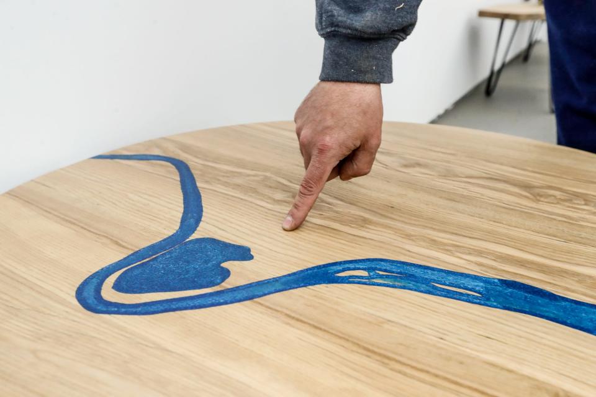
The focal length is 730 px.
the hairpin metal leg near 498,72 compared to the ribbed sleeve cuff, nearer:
The ribbed sleeve cuff
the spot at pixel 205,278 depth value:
99.9 centimetres
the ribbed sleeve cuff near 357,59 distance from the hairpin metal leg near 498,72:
203.3 centimetres
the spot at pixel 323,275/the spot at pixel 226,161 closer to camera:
The spot at pixel 323,275
